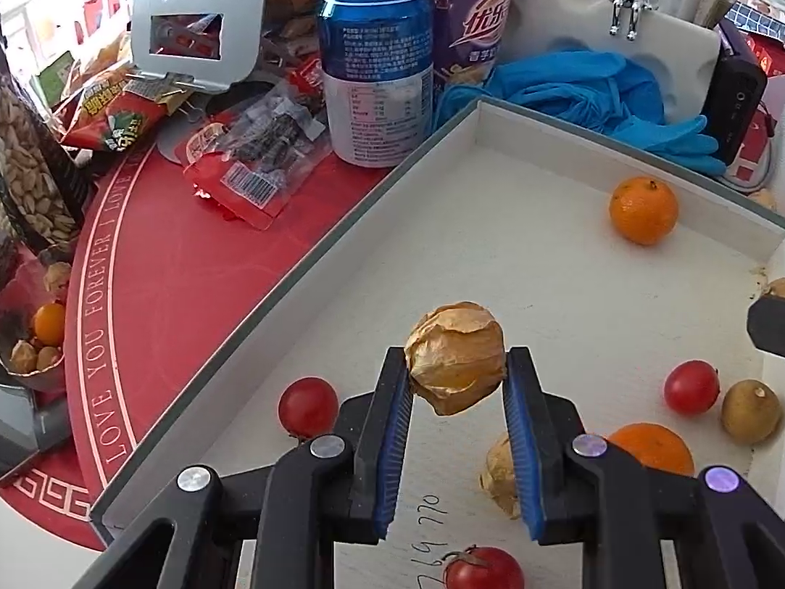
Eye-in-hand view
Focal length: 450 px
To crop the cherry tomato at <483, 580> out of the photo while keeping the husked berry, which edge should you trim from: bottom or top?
bottom
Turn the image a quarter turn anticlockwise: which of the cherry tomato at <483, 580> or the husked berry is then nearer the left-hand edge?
the husked berry
